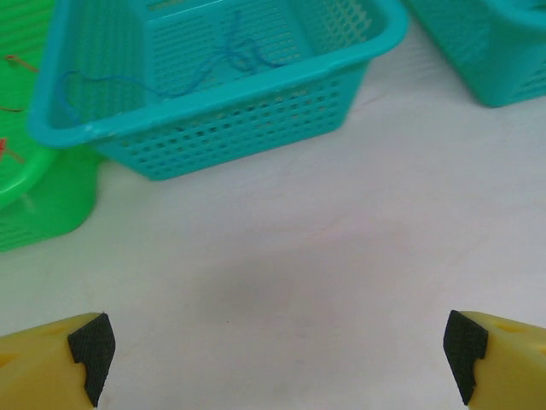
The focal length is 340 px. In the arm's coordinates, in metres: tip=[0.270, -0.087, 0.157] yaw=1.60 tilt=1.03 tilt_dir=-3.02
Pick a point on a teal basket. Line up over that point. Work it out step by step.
Teal basket: at (491, 40)
Where the gripper would land: (314, 379)
Error right in the image ≈ 0.145 m
Error up in the image ≈ 0.204 m
Image right, in the arm's axes = (cos(yaw), sin(yaw)) = (cos(1.60), sin(1.60)) = (-0.029, 1.000)
Image up, in the arm's axes = (-sin(yaw), cos(yaw)) = (-1.000, -0.029)
Move = error right * image right + error up * image up = 0.145 * (-0.029, 1.000) + 0.204 * (-1.000, -0.029) = (-0.208, 0.139) m
Goal = tip + move = (0.270, -0.087) + (-0.208, 0.139) = (0.062, 0.052) m
Distance to move = sqrt((-0.208)^2 + 0.139^2) = 0.250 m
Already lined up (within 0.02 m)? 0.250 >= 0.02, so no
